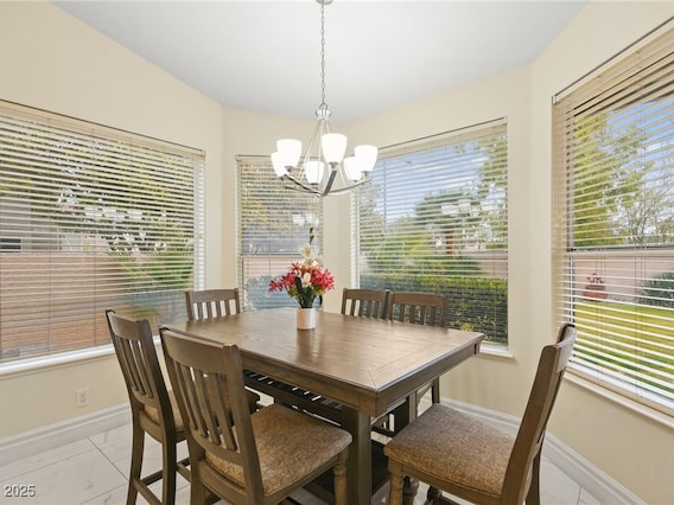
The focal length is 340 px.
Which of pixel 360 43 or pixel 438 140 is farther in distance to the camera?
pixel 438 140

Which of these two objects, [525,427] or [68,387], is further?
[68,387]

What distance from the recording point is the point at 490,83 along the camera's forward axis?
2.69m

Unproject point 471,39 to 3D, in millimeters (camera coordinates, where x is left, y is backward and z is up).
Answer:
(-925, -2295, 1457)

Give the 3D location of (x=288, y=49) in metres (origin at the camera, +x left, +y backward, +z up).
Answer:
(0.35, -2.51, 1.49)

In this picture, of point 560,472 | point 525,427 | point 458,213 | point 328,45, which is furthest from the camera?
point 458,213

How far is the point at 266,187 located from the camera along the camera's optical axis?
3583 millimetres

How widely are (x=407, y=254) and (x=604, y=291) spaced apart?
159 centimetres

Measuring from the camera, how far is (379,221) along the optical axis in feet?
11.4

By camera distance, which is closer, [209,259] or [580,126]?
[580,126]

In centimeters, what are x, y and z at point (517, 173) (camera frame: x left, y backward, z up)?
(-138, -254, 60)

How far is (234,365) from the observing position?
1.04 meters

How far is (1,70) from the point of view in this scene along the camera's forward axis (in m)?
2.15

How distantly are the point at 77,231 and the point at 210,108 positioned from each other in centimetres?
163

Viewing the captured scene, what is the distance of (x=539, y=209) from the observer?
7.81ft

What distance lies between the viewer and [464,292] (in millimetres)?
2866

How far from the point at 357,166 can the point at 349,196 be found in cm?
168

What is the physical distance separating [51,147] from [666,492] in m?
3.97

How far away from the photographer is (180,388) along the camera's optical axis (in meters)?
1.26

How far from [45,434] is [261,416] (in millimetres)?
1787

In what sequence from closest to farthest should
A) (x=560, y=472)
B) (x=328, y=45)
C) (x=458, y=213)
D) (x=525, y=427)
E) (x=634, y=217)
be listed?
(x=525, y=427) → (x=634, y=217) → (x=560, y=472) → (x=328, y=45) → (x=458, y=213)

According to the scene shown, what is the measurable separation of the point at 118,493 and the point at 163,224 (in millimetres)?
1935

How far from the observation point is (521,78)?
253cm
